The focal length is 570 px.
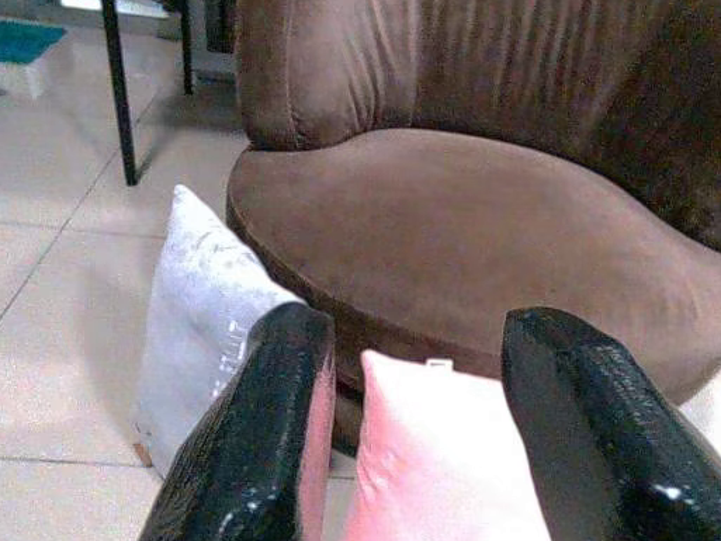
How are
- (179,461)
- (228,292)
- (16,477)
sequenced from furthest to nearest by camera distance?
(16,477), (228,292), (179,461)

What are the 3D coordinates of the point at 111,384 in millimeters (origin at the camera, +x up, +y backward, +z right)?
(-189, -955, -412)

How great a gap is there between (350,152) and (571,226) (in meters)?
0.341

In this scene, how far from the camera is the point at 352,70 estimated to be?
34.77 inches

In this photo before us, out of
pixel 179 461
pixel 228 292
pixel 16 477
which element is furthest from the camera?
pixel 16 477

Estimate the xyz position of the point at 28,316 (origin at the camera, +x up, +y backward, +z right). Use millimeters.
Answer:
(-84, -1047, -599)

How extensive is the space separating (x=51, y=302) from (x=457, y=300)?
810 millimetres

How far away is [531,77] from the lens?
960 mm

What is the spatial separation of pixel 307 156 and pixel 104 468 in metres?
0.544

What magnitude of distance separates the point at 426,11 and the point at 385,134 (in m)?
0.204

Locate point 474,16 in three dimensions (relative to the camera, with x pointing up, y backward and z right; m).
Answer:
(0.415, -0.937, 0.186)

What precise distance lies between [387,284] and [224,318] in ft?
0.610

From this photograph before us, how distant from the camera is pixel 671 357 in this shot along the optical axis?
0.676 m

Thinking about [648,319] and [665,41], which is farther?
[665,41]

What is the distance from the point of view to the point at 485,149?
0.952 m

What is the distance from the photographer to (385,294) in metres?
0.660

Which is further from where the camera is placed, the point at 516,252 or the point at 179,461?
the point at 516,252

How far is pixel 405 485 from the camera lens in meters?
0.606

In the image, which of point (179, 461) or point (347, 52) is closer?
point (179, 461)

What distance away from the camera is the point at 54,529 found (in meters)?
0.766

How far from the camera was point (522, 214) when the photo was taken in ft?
2.500

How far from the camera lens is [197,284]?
25.02 inches

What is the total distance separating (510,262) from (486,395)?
6.49 inches
